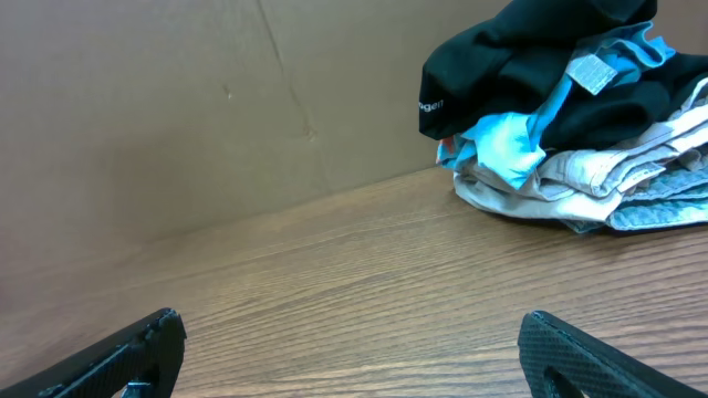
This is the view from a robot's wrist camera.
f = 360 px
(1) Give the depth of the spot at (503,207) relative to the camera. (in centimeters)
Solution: 40.5 centimeters.
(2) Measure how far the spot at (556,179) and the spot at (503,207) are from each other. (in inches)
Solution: 2.6 inches.
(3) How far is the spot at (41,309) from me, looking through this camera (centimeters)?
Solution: 61.4 centimeters.
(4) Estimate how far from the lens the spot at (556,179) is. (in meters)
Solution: 0.353 meters.
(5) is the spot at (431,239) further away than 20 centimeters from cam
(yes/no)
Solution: Yes.
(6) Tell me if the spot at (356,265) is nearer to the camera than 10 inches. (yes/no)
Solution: No.
